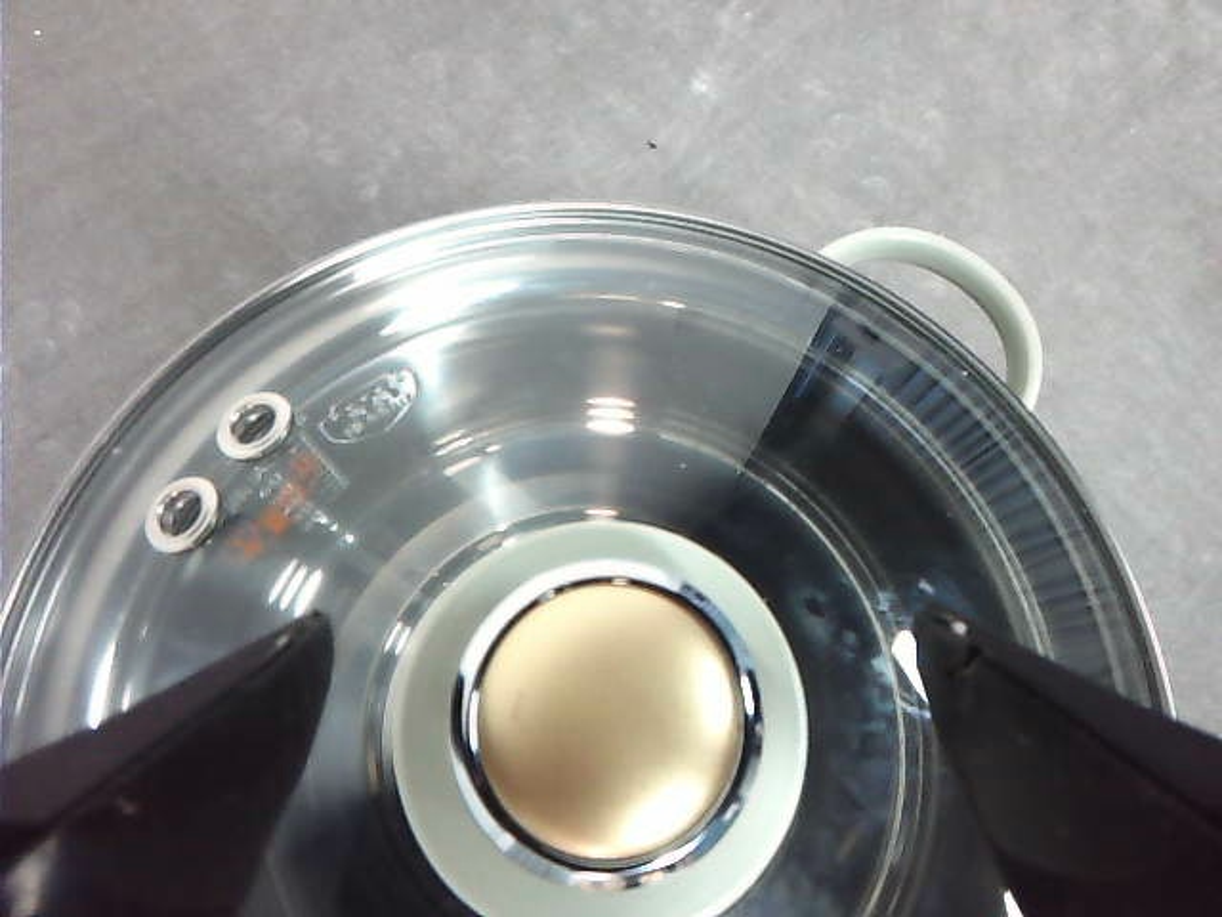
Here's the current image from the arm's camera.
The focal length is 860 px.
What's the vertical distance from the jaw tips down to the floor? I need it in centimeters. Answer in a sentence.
The drop is 19.0cm.
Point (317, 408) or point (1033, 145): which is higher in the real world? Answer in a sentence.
Point (317, 408) is higher.
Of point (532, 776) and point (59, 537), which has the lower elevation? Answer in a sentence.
Point (59, 537) is lower.
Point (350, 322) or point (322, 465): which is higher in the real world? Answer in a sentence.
It's point (350, 322).
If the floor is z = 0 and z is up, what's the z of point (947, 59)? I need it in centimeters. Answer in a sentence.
Its height is 0.0cm.
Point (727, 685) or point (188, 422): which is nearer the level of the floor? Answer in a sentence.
Point (188, 422) is lower.
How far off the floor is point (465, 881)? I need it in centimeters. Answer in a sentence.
Its height is 16.8cm.
